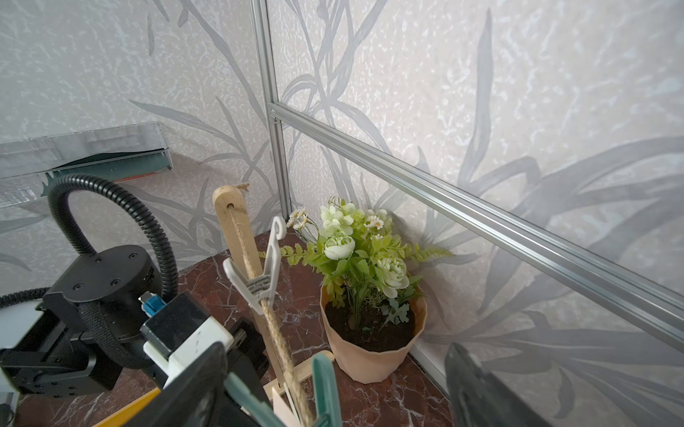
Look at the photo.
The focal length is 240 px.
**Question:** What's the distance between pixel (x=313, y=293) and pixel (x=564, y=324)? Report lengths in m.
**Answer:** 0.520

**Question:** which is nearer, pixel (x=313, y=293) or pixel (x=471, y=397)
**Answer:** pixel (x=471, y=397)

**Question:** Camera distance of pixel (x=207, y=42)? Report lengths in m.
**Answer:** 0.586

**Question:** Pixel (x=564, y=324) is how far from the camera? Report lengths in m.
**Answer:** 0.316

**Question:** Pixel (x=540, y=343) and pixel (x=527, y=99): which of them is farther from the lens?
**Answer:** pixel (x=540, y=343)

